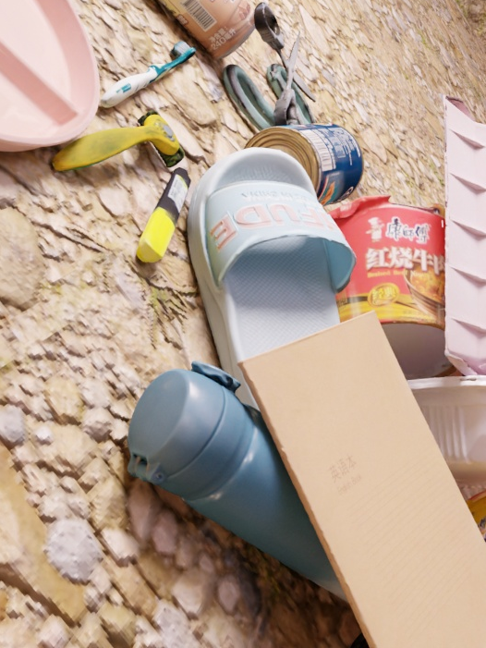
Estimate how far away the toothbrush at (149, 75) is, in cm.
66.0
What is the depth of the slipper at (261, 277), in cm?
56.5
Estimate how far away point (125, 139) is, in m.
0.548
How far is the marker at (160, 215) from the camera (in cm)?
57.8
